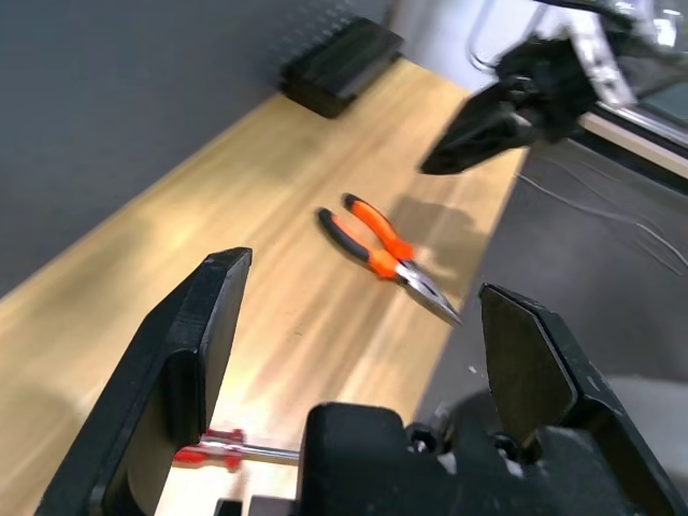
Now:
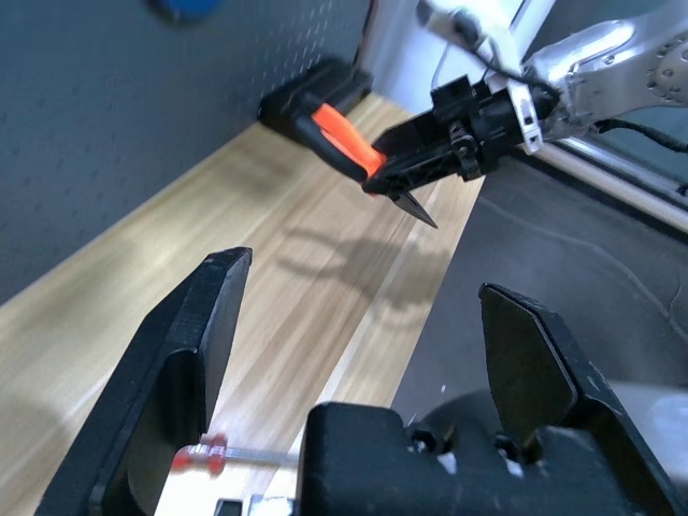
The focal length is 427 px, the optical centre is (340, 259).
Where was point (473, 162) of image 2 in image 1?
moved
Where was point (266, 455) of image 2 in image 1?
[285, 451]
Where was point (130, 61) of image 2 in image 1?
[137, 24]
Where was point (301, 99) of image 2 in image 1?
[325, 66]
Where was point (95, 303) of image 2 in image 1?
[110, 286]
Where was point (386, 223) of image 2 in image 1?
[418, 199]
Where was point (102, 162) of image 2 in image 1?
[112, 137]
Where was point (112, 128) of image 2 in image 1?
[121, 99]
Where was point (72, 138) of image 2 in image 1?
[77, 110]
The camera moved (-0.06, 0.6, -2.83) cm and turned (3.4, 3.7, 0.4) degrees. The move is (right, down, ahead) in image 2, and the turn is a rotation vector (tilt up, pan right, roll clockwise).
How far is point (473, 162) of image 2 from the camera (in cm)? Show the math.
In image 1: it moved, so can't triangulate
Depth ≈ 31.2 cm
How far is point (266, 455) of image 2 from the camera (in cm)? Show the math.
In image 1: (285, 451)
Lens distortion: small
Corrected for the turn = (285, 451) rotated by (-3.4, -3.7, -0.4) degrees = (256, 485)
Shift in y = 485 − 455 = 30 px
Pixels from centre = 485 − 259 = 226 px
Depth = (focal length × move down − pixels from centre × move ahead) ÷ shift = (427 × 0.6 − 226 × (-2.83)) ÷ 30 = (256.2 − (-639.58)) ÷ 30 = 895.78 ÷ 30 = 29.9 cm
